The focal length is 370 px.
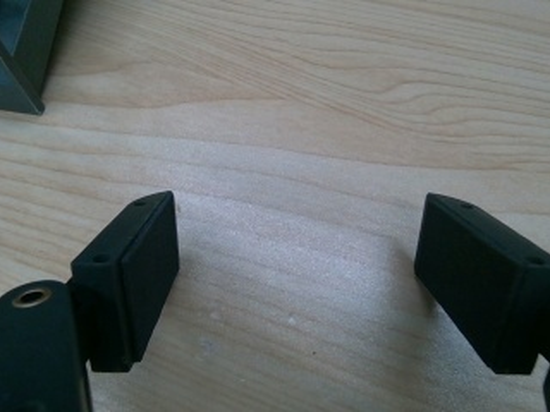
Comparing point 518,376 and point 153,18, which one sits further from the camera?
point 153,18

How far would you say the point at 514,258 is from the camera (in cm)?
6.4

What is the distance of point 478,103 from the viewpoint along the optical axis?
0.136 meters

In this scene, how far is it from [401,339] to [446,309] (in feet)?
0.063

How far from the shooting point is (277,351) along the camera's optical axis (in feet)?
0.310

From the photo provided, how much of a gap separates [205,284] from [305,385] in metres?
0.036

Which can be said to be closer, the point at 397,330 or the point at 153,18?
the point at 397,330

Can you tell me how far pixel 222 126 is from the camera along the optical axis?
0.420 feet

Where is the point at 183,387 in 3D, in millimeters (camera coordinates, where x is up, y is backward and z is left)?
(-44, -90, 22)

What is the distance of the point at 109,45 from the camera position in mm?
146

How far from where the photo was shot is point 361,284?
0.103m

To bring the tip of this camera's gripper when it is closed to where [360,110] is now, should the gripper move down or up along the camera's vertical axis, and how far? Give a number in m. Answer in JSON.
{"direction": "up", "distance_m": 0.040}

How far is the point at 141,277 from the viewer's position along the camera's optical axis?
0.069m

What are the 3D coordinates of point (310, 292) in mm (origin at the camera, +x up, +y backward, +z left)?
(-24, -102, -9)

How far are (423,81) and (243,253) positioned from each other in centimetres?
9.5

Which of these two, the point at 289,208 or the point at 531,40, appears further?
the point at 531,40

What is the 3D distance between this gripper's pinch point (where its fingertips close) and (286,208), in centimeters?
0.7

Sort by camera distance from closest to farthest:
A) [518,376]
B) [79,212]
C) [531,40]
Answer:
[518,376]
[79,212]
[531,40]

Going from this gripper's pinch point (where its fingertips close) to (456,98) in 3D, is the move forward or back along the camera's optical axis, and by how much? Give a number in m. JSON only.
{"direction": "forward", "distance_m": 0.024}

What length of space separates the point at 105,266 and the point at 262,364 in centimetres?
5.0

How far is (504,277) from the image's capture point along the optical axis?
0.066m

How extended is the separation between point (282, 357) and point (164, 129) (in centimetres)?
8.3

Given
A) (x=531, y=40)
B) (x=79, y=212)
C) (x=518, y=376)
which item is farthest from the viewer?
(x=531, y=40)

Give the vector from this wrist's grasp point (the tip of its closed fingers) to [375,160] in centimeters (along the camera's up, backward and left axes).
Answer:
(2.1, -1.0, -2.6)

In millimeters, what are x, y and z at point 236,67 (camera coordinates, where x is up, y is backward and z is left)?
(52, -141, 15)

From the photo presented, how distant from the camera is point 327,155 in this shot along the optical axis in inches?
4.86

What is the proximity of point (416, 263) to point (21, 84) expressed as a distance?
0.441 ft
